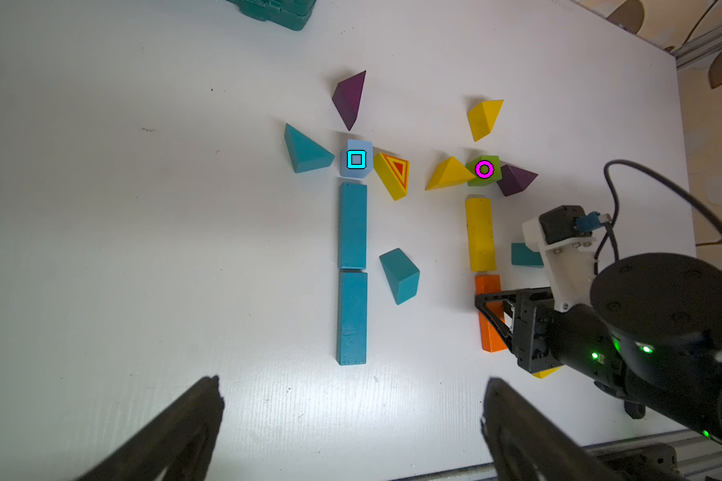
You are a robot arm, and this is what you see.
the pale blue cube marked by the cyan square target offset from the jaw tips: 0.4 cm to the right, 3.0 cm up, 23.1 cm forward
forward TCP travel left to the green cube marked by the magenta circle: 28.3 cm
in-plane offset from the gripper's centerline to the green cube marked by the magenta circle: 16.9 cm to the right, 0.8 cm up
